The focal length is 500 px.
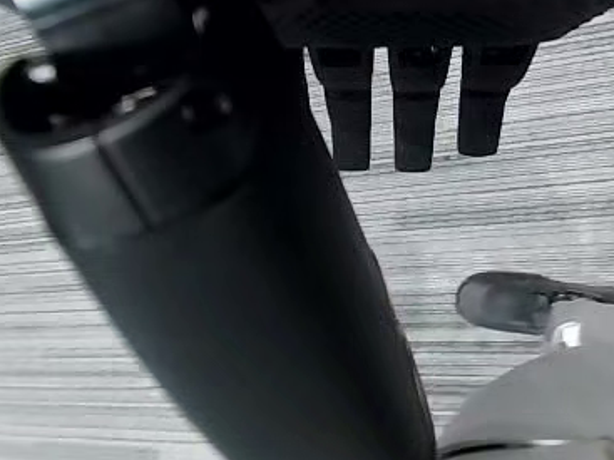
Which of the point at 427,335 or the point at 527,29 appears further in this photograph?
the point at 427,335

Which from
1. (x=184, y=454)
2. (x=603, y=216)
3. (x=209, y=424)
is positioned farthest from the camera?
(x=184, y=454)

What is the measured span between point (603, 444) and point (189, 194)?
0.130m

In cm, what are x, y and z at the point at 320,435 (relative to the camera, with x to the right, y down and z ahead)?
(0.2, 3.4, 8.5)

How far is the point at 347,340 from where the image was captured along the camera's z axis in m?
0.077

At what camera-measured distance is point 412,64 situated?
0.450ft

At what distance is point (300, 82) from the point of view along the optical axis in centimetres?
6.4

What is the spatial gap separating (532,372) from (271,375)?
14.0 centimetres

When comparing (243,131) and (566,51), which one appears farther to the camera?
(566,51)

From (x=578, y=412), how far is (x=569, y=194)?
472 mm

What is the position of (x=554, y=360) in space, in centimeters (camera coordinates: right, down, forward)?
(9.9, 5.2, 19.5)

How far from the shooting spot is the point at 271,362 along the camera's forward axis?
0.237 ft

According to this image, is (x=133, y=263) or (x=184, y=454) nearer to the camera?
(x=133, y=263)

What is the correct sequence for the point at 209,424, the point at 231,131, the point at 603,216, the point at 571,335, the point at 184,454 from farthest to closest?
the point at 184,454, the point at 603,216, the point at 571,335, the point at 209,424, the point at 231,131

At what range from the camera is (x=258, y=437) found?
0.083m

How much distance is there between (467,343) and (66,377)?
60.5 centimetres

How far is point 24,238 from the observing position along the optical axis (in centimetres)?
83.3

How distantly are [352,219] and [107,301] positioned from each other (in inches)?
1.41

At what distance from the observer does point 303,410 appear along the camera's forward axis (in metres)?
0.080

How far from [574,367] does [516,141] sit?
44.2 cm

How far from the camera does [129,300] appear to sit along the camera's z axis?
0.211ft

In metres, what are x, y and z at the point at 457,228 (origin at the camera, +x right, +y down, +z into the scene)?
(0.182, -0.002, 0.594)

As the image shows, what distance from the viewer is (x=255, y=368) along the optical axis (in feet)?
0.238
